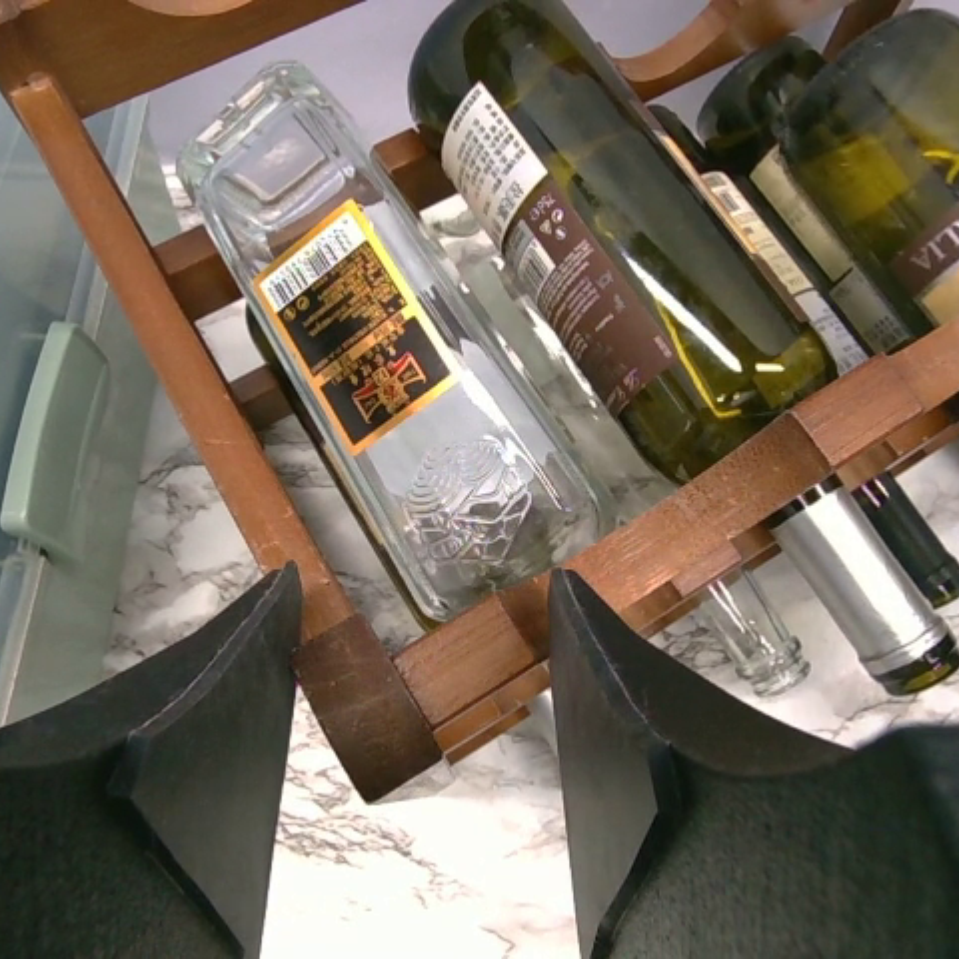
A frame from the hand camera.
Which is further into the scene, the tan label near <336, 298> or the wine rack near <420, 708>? The tan label is further away.
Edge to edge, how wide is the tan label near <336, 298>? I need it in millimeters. 44 millimeters, roughly.
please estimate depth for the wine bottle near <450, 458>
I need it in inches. I'd estimate 9.4 inches.
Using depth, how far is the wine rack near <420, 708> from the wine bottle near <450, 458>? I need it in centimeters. Looks like 11.5 centimeters.
